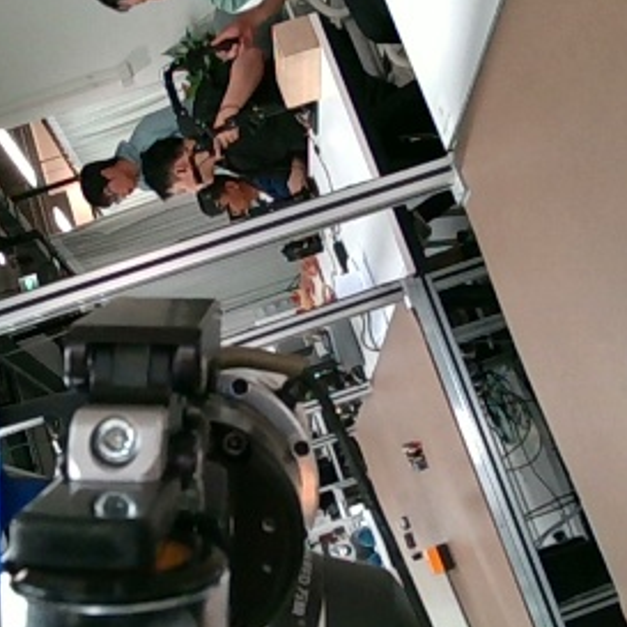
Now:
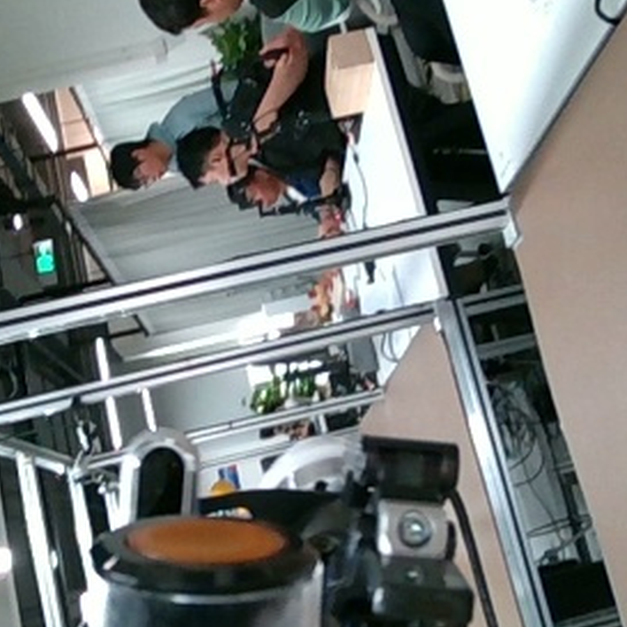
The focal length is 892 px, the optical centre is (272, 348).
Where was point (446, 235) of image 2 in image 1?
[397, 195]
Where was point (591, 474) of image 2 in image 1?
[562, 425]
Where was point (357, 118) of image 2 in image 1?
[312, 107]
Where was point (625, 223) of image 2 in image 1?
[559, 150]
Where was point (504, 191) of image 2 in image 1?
[448, 148]
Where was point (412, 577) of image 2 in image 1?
moved
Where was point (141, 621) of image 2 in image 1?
moved
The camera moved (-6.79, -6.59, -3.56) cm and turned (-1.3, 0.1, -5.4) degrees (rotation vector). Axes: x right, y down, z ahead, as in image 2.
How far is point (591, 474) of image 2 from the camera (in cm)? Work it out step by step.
Match in image 1: (562, 425)
Lens distortion: small
Without the rotation = (562, 425) rotated by (1.3, -0.1, 5.4) degrees = (552, 431)
Disparity in y = 431 − 474 = -43 px
Pixels from centre = 431 − 348 = 83 px
Depth = (focal length × move down − pixels from centre × move ahead) ÷ disparity = (892 × (-6.59) − 83 × (-3.56)) ÷ (-43) = (-5878.28 − (-295.48)) ÷ (-43) = -5582.8 ÷ (-43) = 129.8 cm
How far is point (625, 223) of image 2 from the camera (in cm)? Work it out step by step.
Match in image 1: (559, 150)
Lens distortion: small
Without the rotation = (559, 150) rotated by (1.3, -0.1, 5.4) degrees = (577, 157)
Disparity in y = 157 − 223 = -66 px
Pixels from centre = 157 − 348 = -191 px
Depth = (focal length × move down − pixels from centre × move ahead) ÷ disparity = (892 × (-6.59) − (-191) × (-3.56)) ÷ (-66) = (-5878.28 − 679.96) ÷ (-66) = -6558.24 ÷ (-66) = 99.4 cm
